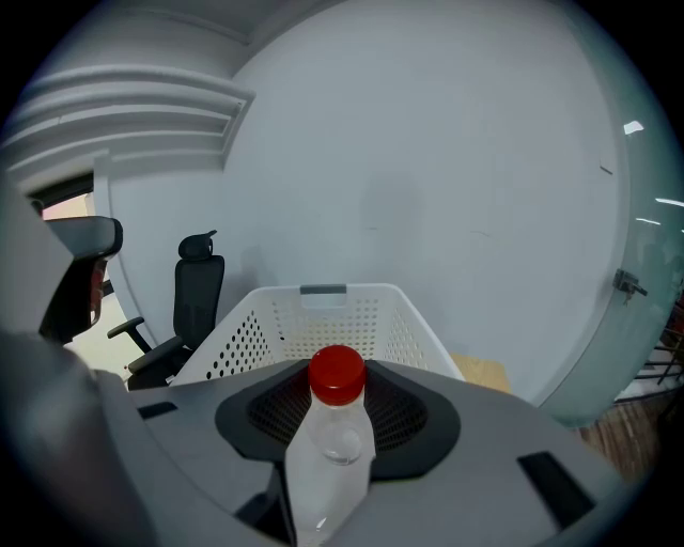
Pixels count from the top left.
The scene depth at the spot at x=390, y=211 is 24.5 inches.
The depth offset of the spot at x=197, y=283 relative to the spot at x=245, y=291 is -30.1 inches.
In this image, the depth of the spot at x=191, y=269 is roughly 29.0 inches.
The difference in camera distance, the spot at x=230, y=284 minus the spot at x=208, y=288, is 33.4 inches.
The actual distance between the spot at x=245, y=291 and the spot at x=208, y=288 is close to 32.8 inches.
